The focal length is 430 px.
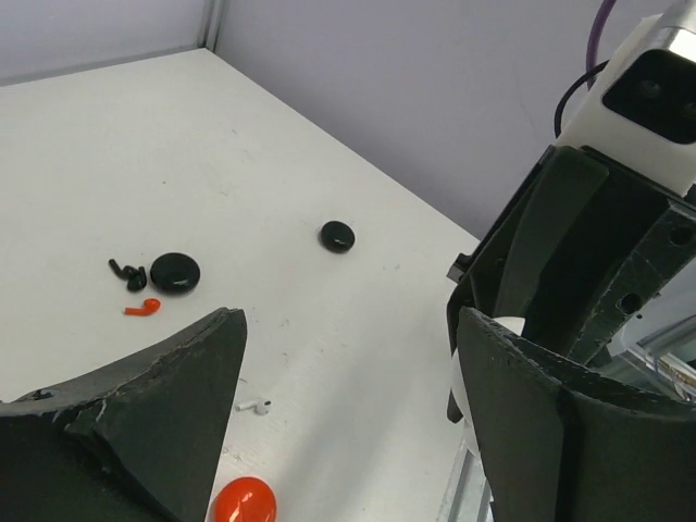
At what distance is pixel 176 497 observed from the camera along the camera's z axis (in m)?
0.10

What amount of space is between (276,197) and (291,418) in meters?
0.32

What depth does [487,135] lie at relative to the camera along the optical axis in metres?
0.72

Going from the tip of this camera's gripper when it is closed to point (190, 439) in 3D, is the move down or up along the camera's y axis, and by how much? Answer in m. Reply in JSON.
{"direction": "down", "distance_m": 0.025}

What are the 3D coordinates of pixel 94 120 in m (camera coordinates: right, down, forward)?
(-0.337, -0.192, 0.559)

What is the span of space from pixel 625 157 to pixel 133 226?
464 millimetres

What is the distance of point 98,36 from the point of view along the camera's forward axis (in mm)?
638

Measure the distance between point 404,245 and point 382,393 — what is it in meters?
0.26

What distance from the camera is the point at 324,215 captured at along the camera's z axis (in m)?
0.63

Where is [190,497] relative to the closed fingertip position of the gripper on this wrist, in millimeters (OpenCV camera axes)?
(-39, 39, -45)

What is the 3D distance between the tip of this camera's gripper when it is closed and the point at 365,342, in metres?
0.36

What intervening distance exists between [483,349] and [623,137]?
0.411ft

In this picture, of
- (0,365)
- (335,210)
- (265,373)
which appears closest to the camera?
(0,365)

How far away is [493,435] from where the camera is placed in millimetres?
112

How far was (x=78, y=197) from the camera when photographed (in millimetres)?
470

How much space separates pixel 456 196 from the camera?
794mm

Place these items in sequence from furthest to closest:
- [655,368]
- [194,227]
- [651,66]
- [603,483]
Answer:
[655,368], [194,227], [651,66], [603,483]

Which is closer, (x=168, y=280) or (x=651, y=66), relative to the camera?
(x=651, y=66)

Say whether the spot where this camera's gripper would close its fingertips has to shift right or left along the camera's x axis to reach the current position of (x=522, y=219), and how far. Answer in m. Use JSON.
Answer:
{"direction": "right", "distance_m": 0.076}

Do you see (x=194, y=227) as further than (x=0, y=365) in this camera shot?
Yes

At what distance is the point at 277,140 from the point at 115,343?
1.424 ft

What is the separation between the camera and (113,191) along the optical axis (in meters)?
0.49

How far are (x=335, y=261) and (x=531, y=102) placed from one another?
0.40m

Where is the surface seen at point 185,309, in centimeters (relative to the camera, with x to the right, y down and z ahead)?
(-16.7, 4.5, 43.5)

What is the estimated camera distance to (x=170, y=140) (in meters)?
0.59

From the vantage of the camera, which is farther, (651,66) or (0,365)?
(0,365)

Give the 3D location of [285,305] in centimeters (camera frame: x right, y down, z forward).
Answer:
(-7.2, 4.6, 49.1)
